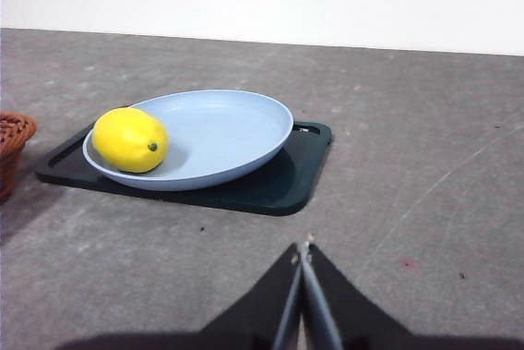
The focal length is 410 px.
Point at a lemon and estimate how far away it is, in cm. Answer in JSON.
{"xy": [130, 138], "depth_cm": 35.4}
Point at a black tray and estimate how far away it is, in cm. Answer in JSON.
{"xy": [278, 190], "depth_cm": 36.5}
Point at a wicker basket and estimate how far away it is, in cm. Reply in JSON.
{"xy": [17, 127], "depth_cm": 34.5}
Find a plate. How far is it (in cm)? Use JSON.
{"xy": [224, 132], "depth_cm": 45.0}
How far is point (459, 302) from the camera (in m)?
0.269
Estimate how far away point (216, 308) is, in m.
0.267
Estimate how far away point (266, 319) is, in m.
0.084
